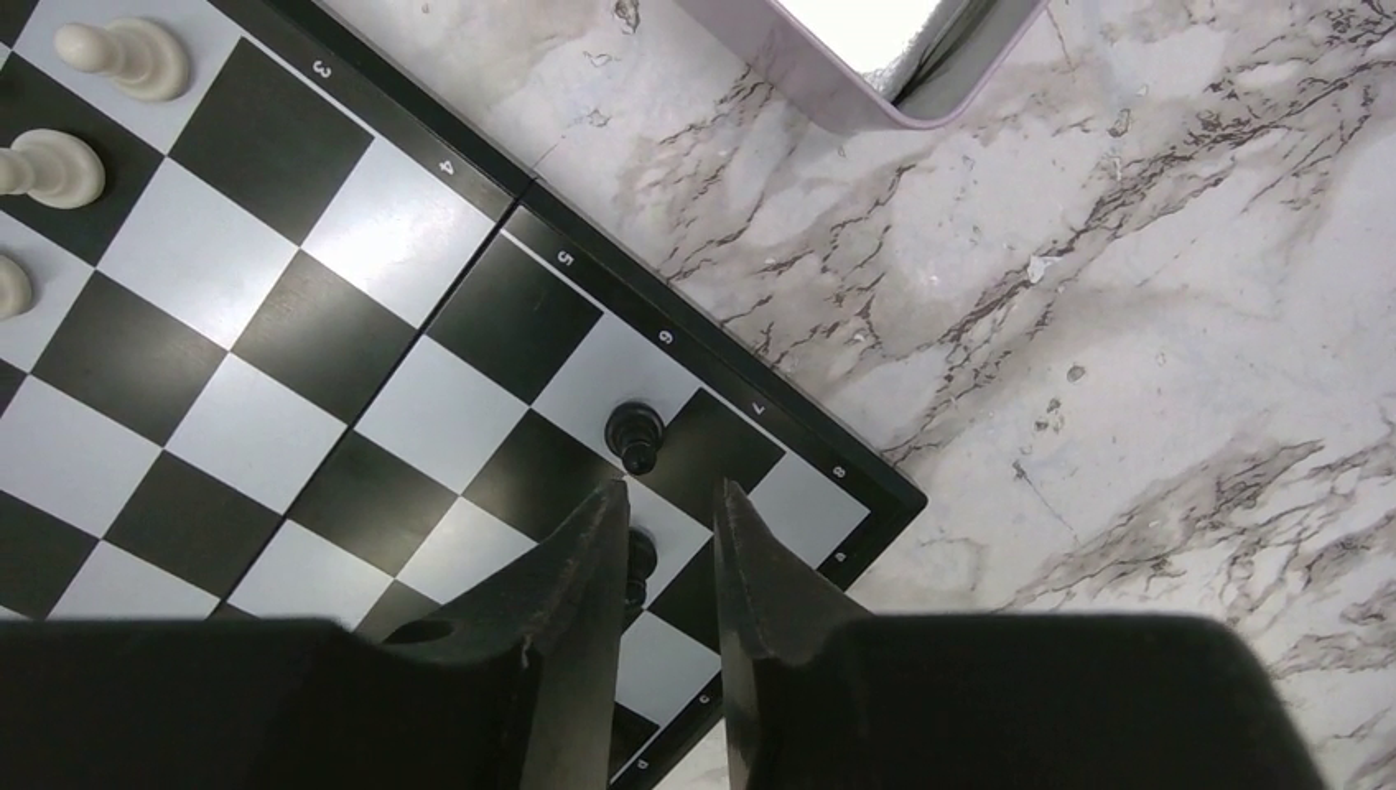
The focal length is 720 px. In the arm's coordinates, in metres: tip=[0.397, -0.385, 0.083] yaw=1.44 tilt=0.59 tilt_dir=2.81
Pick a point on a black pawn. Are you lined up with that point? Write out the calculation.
Black pawn: pixel (632, 427)
Where the gripper would land: (654, 431)
Offset right in the picture: about -0.005 m
Offset up in the picture: about 0.001 m
Picture right, in the arm's axes = (cos(yaw), sin(yaw)) = (cos(1.44), sin(1.44)) = (0.130, 0.991)
Picture up, in the arm's axes = (-sin(yaw), cos(yaw)) = (-0.991, 0.130)
Move = offset right * picture right + offset up * picture up = -0.005 * (0.130, 0.991) + 0.001 * (-0.991, 0.130) = (-0.002, -0.005) m
Goal = tip + move = (0.397, -0.385) + (-0.002, -0.005) = (0.395, -0.390) m
Distance to move = sqrt((-0.002)^2 + (-0.005)^2) = 0.005 m
Lined up (within 0.02 m)? 0.005 < 0.02, so yes
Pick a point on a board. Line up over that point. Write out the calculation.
Board: pixel (326, 353)
Where the gripper would land: (654, 431)
Offset right in the picture: about -0.080 m
Offset up in the picture: about 0.022 m
Picture right, in the arm's axes = (cos(yaw), sin(yaw)) = (cos(1.44), sin(1.44)) = (0.130, 0.991)
Picture up, in the arm's axes = (-sin(yaw), cos(yaw)) = (-0.991, 0.130)
Move = offset right * picture right + offset up * picture up = -0.080 * (0.130, 0.991) + 0.022 * (-0.991, 0.130) = (-0.032, -0.076) m
Goal = tip + move = (0.397, -0.385) + (-0.032, -0.076) = (0.365, -0.461) m
Distance to move = sqrt((-0.032)^2 + (-0.076)^2) = 0.082 m
Lined up before moving (within 0.02 m)? 0.082 >= 0.02, so no
